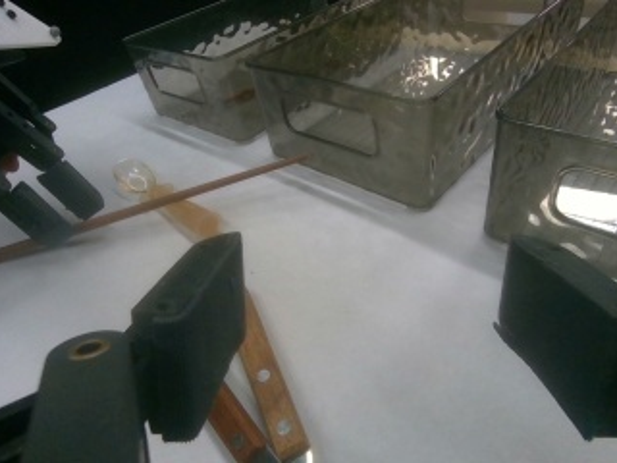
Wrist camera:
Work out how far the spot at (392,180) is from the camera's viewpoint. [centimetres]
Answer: Approx. 26.6 cm.
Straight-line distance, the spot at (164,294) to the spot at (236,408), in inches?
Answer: Approx. 4.7 in.
